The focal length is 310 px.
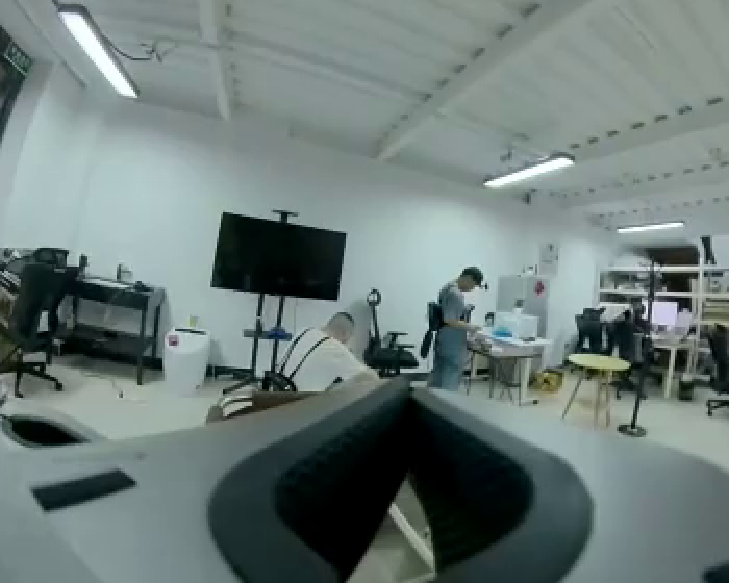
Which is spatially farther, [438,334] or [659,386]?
[659,386]

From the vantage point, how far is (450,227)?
12.710 feet

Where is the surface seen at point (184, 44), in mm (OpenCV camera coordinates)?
(-1406, -1727, 1723)

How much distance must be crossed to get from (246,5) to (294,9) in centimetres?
33.6

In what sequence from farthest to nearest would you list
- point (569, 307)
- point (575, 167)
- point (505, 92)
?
1. point (569, 307)
2. point (575, 167)
3. point (505, 92)

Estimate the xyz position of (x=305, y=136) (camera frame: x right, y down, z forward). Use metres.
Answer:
(-0.712, -1.730, 3.256)

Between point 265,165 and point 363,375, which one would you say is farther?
point 265,165

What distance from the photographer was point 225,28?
1.685 meters

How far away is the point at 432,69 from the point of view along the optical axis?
1.934 meters

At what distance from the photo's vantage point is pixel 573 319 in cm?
453.2

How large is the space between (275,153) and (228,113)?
26.13 inches

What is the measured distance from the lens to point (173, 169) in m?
2.921

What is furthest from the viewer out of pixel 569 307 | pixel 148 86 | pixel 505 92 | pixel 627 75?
pixel 569 307

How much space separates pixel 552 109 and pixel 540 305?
2.632 meters

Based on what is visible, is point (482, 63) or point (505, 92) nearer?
point (482, 63)

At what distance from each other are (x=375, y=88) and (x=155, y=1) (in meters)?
1.834

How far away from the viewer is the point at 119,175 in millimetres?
2761

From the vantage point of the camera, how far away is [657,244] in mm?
3766

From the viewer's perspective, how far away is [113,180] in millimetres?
2747

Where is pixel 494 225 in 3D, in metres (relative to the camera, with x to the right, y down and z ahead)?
(1.822, -0.882, 4.073)

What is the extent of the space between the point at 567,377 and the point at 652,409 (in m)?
1.390

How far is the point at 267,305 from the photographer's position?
129.22 inches

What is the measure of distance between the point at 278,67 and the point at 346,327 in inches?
87.73
